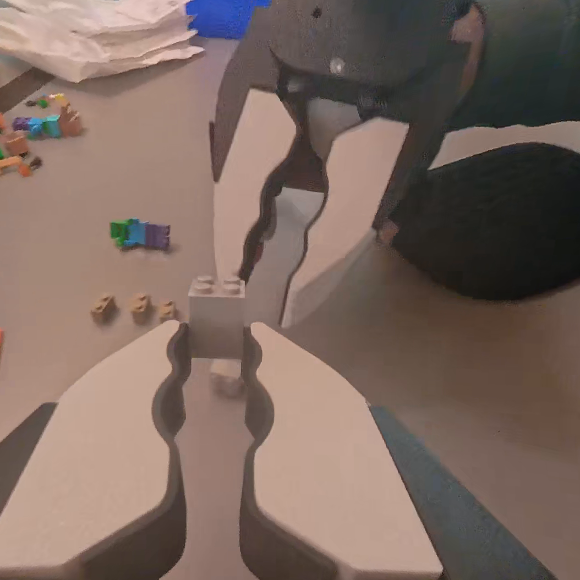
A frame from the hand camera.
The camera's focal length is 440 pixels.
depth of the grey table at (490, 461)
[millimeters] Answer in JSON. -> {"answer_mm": 216}
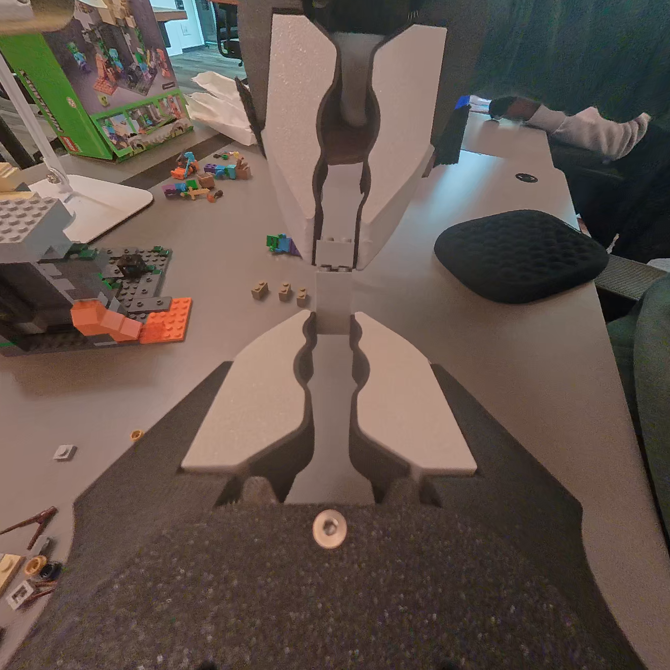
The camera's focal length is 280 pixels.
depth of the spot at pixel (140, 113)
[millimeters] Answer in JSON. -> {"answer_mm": 444}
